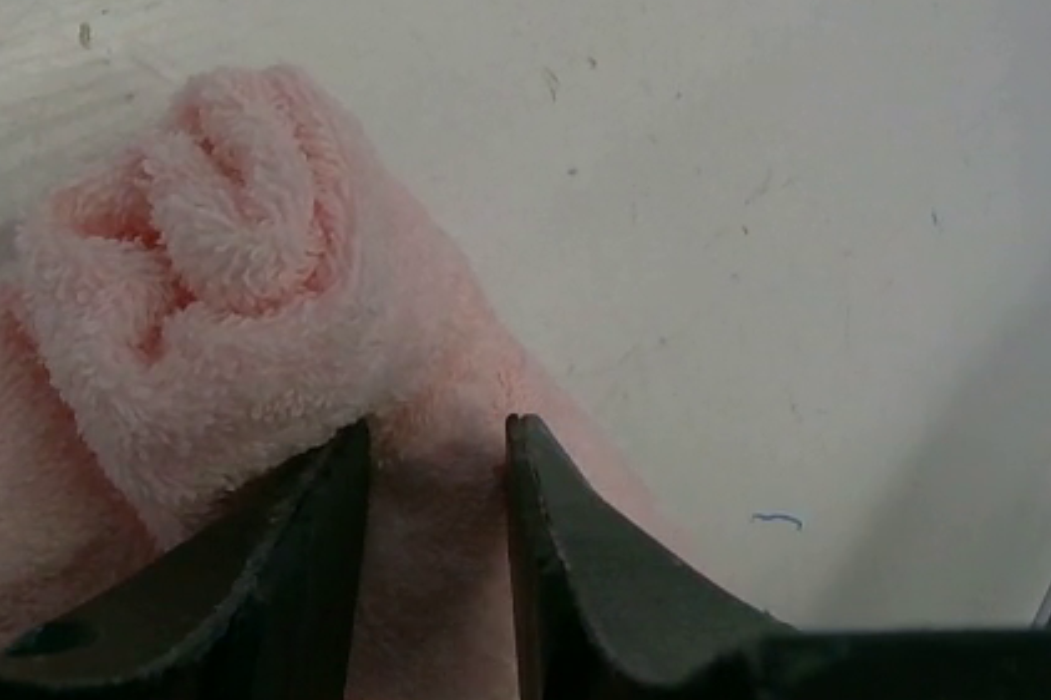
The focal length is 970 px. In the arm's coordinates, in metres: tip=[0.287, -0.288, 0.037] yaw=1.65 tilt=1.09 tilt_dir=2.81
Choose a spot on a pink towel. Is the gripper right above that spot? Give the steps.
Pink towel: at (237, 290)
Spot straight below the gripper: (431, 432)
Offset right in the picture ≈ -0.038 m
Offset up in the picture ≈ 0.019 m
Picture right, in the arm's axes = (cos(yaw), sin(yaw)) = (cos(1.65), sin(1.65)) = (-0.079, 0.997)
Picture up, in the arm's axes = (-sin(yaw), cos(yaw)) = (-0.997, -0.079)
Move = offset right * picture right + offset up * picture up = -0.038 * (-0.079, 0.997) + 0.019 * (-0.997, -0.079) = (-0.016, -0.039) m
New position = tip + move = (0.287, -0.288) + (-0.016, -0.039) = (0.271, -0.327) m
Distance to move = sqrt((-0.016)^2 + (-0.039)^2) = 0.042 m
Lined up (within 0.02 m)? 0.042 >= 0.02, so no
